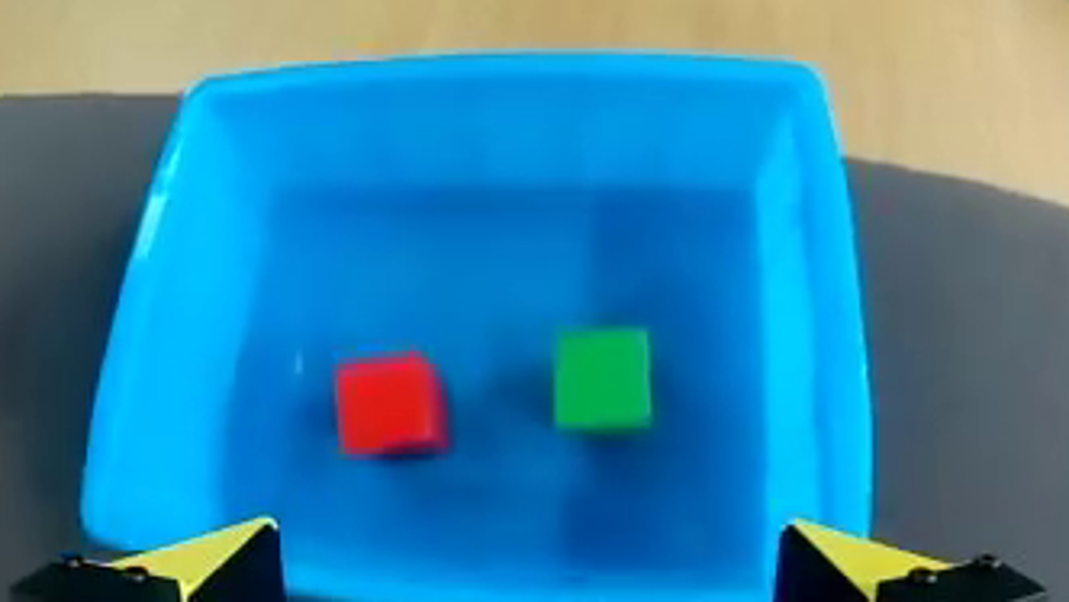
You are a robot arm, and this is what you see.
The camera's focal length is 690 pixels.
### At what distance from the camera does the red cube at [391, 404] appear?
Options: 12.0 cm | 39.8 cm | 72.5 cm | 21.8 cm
21.8 cm

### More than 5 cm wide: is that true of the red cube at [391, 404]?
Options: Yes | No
No

